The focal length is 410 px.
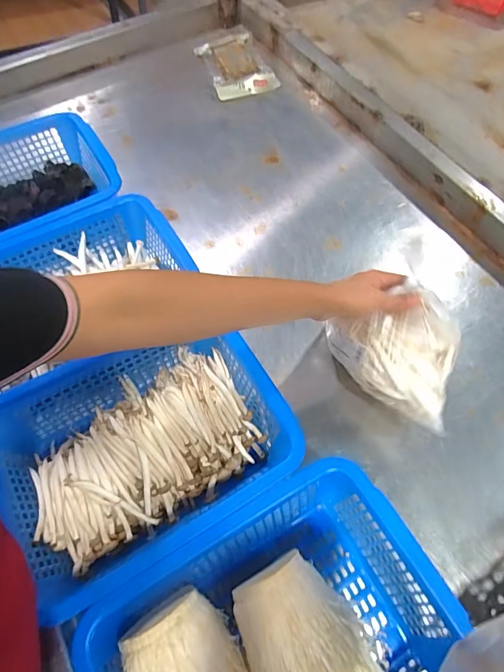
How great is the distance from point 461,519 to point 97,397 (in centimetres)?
45.3

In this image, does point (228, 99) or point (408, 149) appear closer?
point (408, 149)

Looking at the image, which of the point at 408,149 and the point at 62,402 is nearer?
the point at 62,402

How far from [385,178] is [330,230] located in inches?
6.46

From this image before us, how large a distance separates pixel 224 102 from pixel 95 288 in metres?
0.67

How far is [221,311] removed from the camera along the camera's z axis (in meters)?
0.38

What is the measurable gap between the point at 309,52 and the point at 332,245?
44.7cm

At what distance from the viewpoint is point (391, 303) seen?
1.482ft

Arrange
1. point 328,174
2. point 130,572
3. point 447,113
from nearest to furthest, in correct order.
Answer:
1. point 130,572
2. point 328,174
3. point 447,113

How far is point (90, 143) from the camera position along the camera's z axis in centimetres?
67.4

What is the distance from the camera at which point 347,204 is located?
70.1cm

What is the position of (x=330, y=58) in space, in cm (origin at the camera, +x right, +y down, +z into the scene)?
(15.3, -54.1, 80.5)

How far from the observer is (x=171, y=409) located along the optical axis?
1.544 feet

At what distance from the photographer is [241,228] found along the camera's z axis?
26.33 inches

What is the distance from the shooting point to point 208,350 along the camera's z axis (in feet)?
1.70

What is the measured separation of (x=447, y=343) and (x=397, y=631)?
0.30m

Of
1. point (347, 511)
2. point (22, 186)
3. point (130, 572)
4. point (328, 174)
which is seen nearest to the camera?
point (130, 572)

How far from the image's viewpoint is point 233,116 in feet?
2.69

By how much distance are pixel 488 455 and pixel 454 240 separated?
13.72 inches

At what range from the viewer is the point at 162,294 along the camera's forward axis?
0.35 metres

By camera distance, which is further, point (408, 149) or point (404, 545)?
point (408, 149)

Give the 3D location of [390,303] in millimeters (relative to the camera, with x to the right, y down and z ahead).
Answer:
(152, -35, 452)

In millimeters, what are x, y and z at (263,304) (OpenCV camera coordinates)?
(11, -31, 404)
